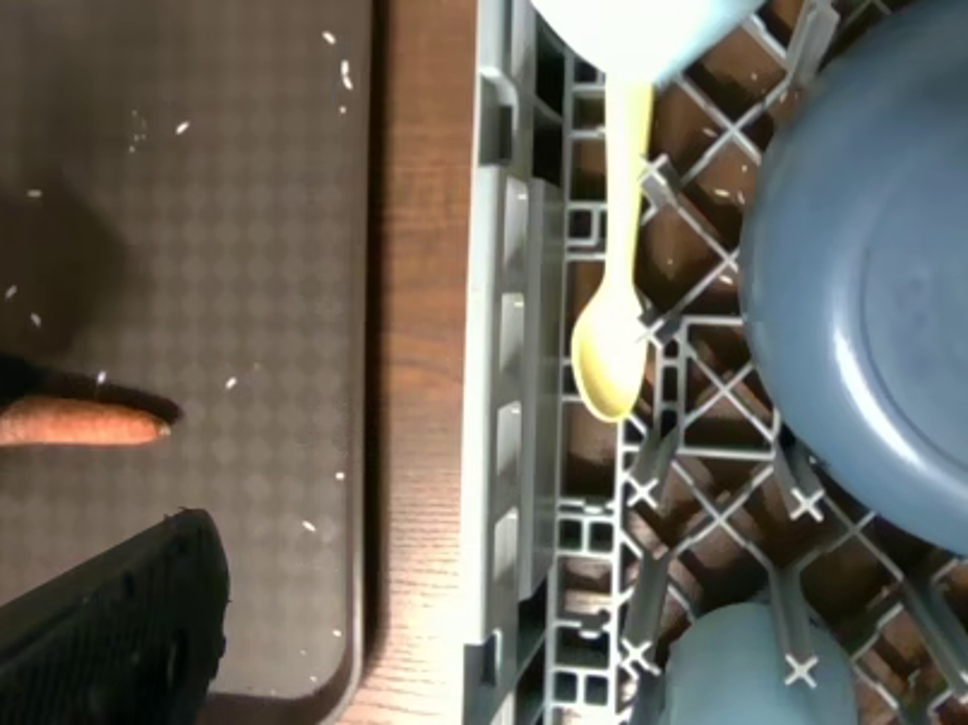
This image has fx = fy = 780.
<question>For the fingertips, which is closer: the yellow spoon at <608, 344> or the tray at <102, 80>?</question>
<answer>Should be the yellow spoon.</answer>
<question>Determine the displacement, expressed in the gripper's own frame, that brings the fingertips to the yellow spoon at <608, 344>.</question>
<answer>You'd move 0.5 cm right, 8.1 cm down and 20.7 cm forward.</answer>
